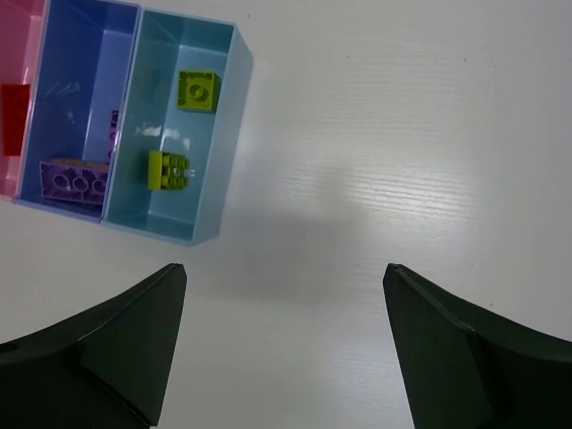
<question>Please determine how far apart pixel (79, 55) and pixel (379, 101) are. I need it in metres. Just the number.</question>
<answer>0.264</answer>
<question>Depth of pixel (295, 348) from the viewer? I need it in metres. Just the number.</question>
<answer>0.366</answer>
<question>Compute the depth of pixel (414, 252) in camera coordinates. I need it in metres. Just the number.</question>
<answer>0.349</answer>
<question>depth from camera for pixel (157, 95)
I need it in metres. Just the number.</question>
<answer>0.342</answer>
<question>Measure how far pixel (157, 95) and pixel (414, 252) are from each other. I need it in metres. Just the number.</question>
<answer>0.262</answer>
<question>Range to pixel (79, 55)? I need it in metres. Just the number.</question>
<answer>0.344</answer>
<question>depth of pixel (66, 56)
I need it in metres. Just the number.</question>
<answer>0.329</answer>
